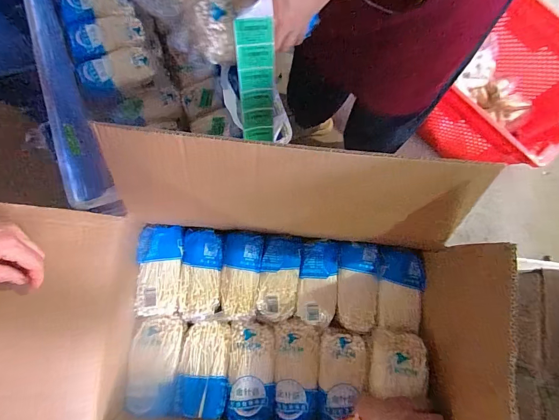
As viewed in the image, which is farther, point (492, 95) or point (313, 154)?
point (492, 95)

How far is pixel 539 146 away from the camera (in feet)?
2.93

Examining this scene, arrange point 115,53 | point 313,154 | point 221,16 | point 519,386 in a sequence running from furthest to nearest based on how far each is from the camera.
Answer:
point 115,53 > point 519,386 > point 221,16 > point 313,154

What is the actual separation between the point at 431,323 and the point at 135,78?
2.410 ft

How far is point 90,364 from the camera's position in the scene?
469 mm

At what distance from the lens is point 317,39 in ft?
2.10

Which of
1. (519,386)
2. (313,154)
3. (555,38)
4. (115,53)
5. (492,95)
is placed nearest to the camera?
(313,154)

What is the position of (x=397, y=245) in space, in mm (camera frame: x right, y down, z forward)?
(205, 61, 586)

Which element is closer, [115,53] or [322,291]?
[322,291]

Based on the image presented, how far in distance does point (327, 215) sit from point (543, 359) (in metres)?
0.37

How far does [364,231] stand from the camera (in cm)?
51.5

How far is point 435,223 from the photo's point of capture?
0.47 meters

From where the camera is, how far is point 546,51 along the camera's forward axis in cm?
103.2

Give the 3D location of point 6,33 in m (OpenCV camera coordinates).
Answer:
(-0.860, -0.556, 1.062)

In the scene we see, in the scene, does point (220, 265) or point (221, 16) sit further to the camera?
point (220, 265)

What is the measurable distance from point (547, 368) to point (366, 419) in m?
0.28

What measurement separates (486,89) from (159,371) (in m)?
1.27

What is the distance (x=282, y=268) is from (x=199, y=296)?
5.91 inches

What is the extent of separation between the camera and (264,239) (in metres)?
0.59

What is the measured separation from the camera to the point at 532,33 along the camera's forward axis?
102.4cm

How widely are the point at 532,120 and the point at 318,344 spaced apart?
42.54 inches

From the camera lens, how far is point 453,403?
479 mm

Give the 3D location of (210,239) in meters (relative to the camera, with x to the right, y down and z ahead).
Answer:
(-0.120, 0.052, 0.587)
